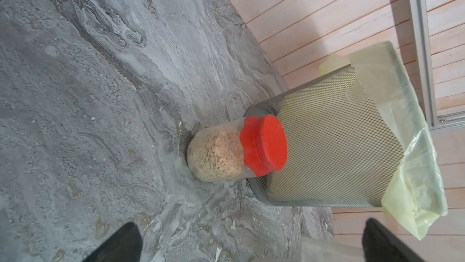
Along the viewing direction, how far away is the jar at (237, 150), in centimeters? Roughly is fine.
27 cm

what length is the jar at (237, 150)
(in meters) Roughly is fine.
0.14 m

